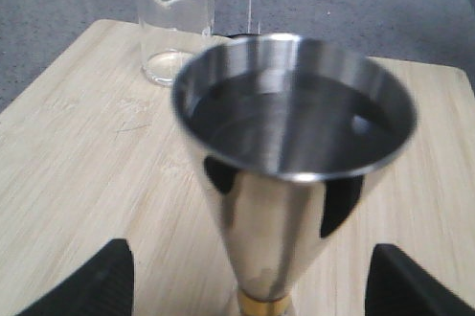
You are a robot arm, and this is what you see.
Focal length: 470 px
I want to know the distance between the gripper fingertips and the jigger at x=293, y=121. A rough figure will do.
0.04 meters
